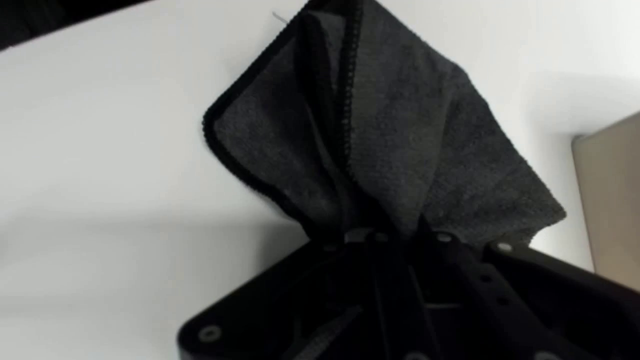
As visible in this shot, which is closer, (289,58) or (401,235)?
(401,235)

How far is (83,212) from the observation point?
0.558ft

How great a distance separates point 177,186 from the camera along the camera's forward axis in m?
0.178

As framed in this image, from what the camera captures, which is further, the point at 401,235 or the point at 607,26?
the point at 607,26

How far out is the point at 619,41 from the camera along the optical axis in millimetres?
231

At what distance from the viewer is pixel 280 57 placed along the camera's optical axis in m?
0.163

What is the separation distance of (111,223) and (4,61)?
0.100m

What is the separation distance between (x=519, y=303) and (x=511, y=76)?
0.555 ft

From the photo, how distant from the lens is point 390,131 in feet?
0.465

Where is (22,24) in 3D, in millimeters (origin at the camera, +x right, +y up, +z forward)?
(-150, 79, 184)

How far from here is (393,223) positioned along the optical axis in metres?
0.138

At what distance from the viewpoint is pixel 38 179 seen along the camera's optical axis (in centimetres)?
17.1

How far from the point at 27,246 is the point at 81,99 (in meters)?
0.073

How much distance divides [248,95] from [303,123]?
0.094 ft

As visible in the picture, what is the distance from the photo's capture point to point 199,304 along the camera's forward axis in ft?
0.548

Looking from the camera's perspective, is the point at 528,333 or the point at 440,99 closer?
the point at 528,333

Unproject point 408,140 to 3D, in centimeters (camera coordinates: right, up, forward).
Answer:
(3.4, 1.6, 14.3)

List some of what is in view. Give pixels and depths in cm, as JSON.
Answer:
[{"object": "stitched hem", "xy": [348, 100], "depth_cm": 14.0}]
